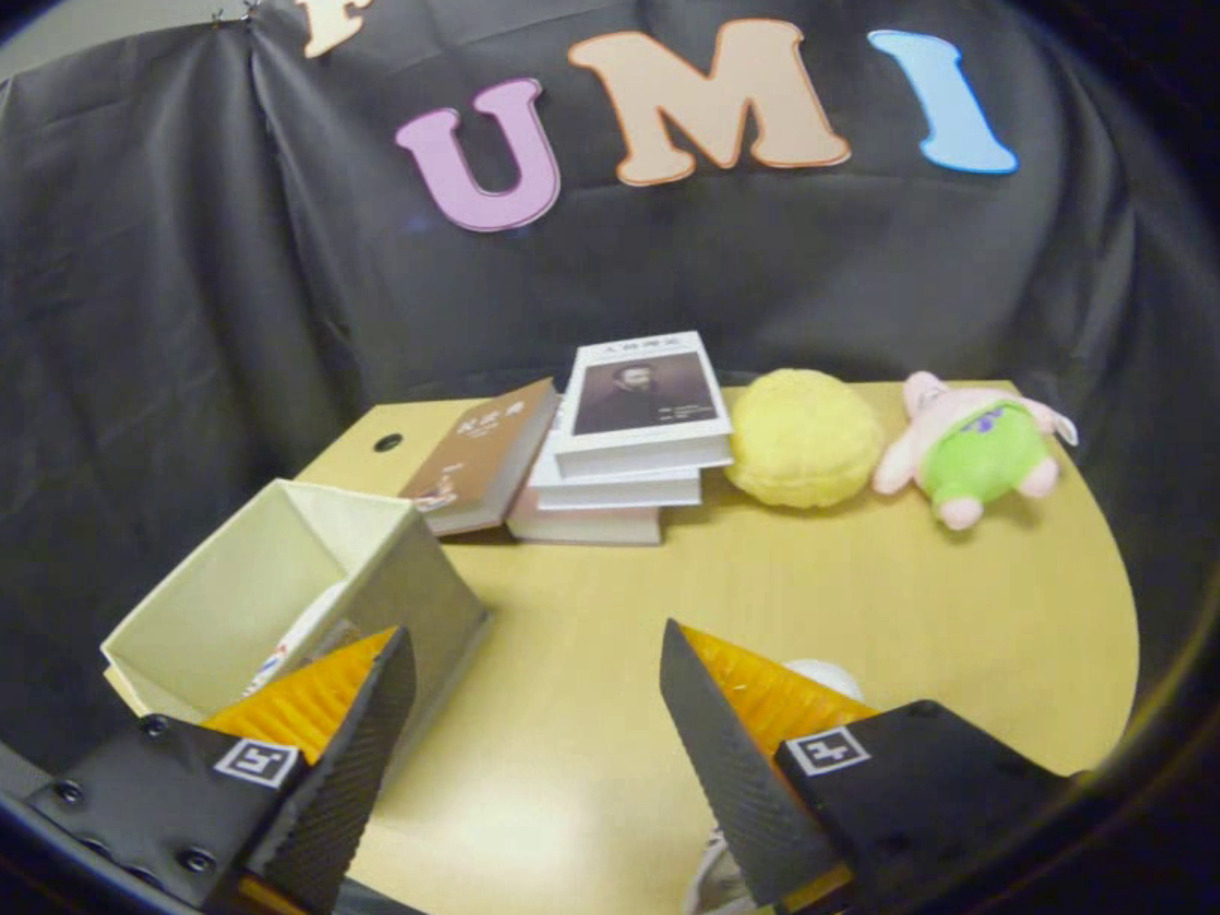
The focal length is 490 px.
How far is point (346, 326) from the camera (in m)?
1.073
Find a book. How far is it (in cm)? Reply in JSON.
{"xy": [645, 416], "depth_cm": 46.0}
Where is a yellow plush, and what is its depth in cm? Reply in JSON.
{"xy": [806, 431], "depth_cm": 40.7}
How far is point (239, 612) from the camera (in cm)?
38.2
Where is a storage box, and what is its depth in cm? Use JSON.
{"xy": [319, 570], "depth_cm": 47.1}
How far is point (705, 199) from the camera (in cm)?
64.2
